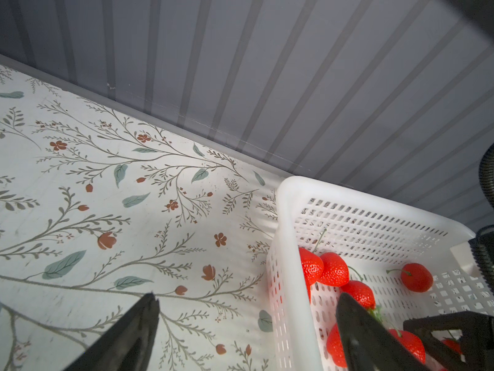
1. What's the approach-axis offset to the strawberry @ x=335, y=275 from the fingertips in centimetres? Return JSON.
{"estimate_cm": 11.3}
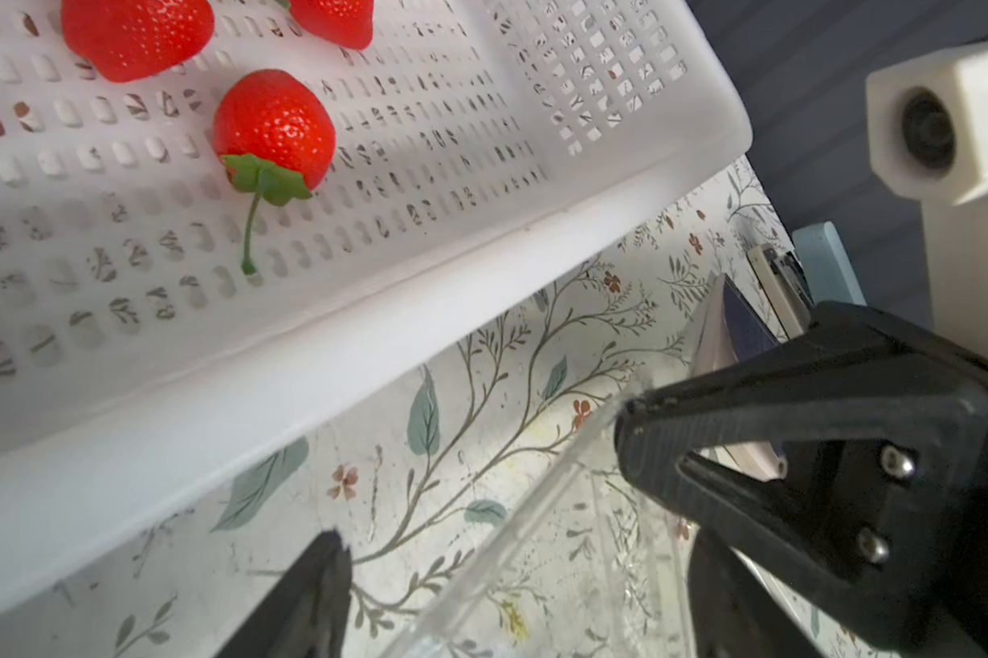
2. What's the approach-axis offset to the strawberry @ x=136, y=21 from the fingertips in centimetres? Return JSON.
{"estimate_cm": 11.1}
